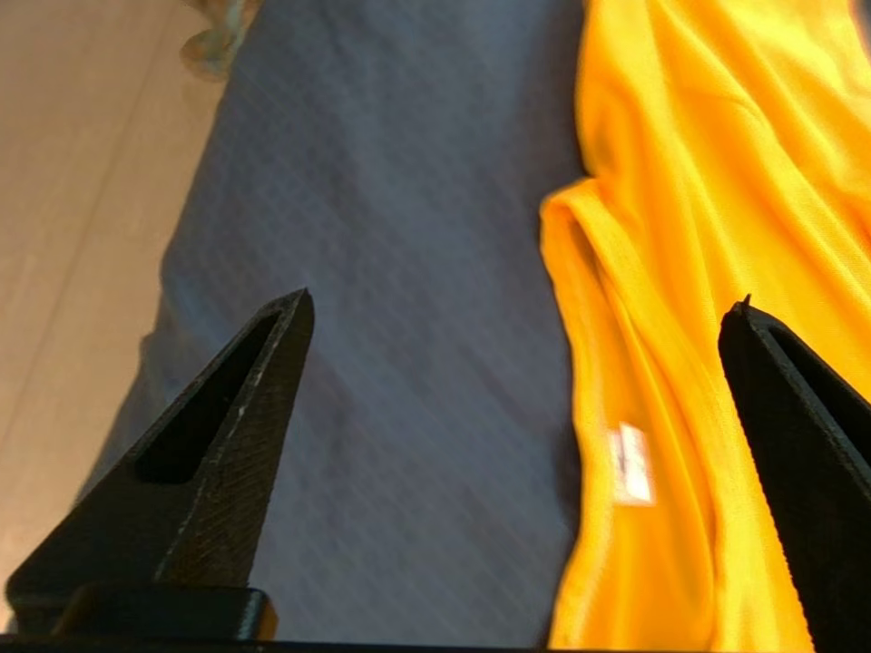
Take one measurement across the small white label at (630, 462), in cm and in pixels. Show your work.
Physical size ≈ 2.6 cm
Edge pixels: (627, 425), (635, 504)
Size in the image = √((635 − 627)² + (504 − 425)²) = 79 px
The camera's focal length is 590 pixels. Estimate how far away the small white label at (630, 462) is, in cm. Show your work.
Distance from the camera = focal length × physical size ÷ size in the image = 590 × 2.6 ÷ 79 = 19.4 cm
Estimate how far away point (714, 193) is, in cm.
22.4
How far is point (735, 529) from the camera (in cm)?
19.7
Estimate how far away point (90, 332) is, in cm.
68.6
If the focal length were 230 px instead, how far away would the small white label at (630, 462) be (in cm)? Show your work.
Distance from the camera = focal length × physical size ÷ size in the image = 230 × 2.6 ÷ 79 = 7.6 cm
